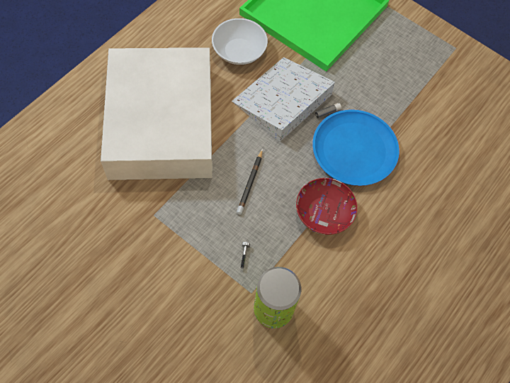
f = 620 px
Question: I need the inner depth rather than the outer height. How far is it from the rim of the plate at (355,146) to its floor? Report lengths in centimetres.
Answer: About 1.2 centimetres.

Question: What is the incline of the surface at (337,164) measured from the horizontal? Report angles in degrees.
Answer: About 0 degrees.

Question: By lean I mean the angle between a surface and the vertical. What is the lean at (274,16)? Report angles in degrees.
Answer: About 90 degrees.

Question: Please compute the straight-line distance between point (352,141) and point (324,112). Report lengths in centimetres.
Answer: About 7.7 centimetres.

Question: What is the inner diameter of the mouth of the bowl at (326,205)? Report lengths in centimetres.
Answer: About 10.4 centimetres.

